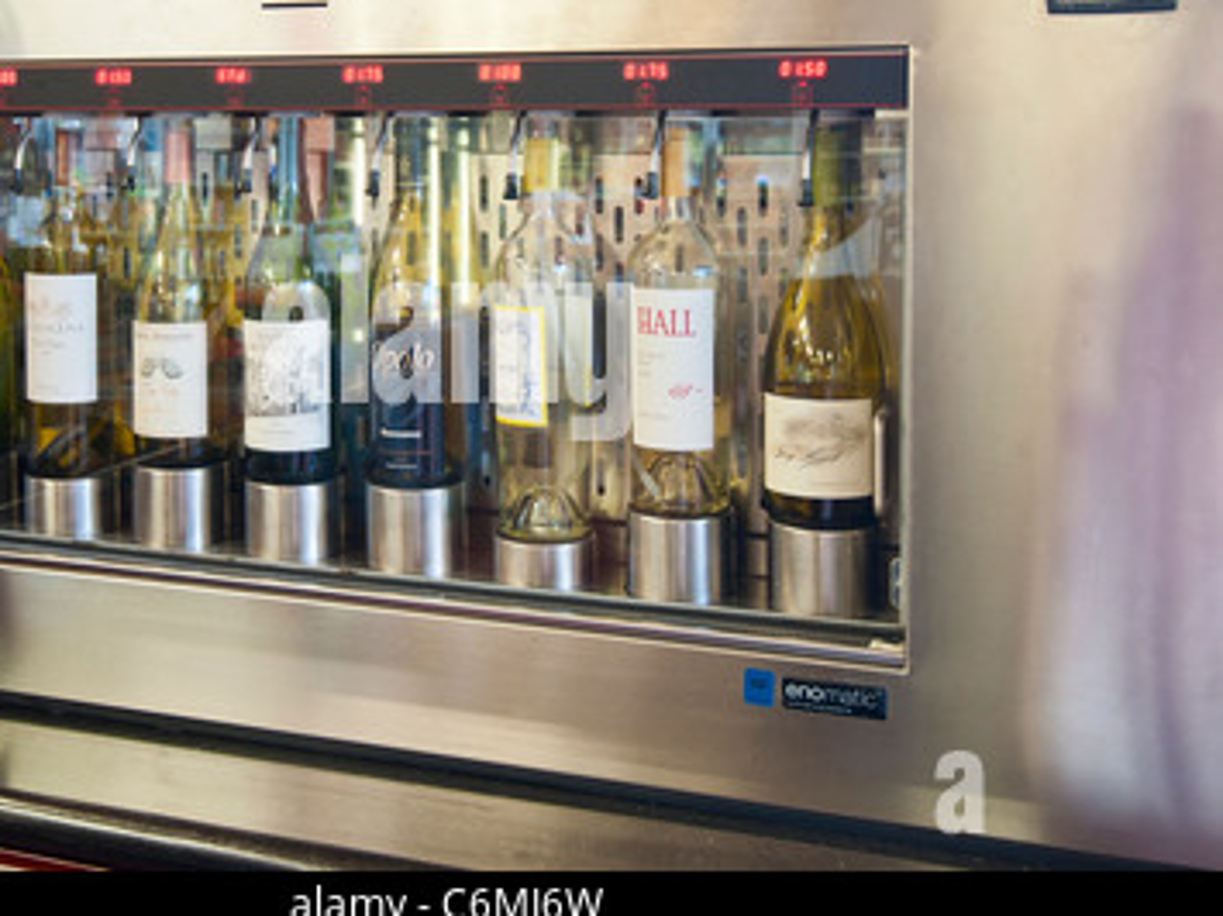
Prompt: How far is the green wine bottle at x=825, y=359 from where the picture was taken, in metres? Tell me briefly.
Response: Roughly 1.46 m.

Prompt: Measure how far the wine bottle at x=539, y=359 and the bottle neck at x=831, y=184 are from each other. In metres, please. Answer in a sentence.
Response: They're about 0.23 m apart.

Prompt: What's the spatial distance between the point at x=49, y=377 and the green wine bottle at x=825, y=359, in metres? Tell me briefly.
Response: Just about 0.57 m.

Prompt: Find the depth of the white wine bottle label at x=673, y=370. In metres, please. Tell me briefly.
Response: 1.36 m.

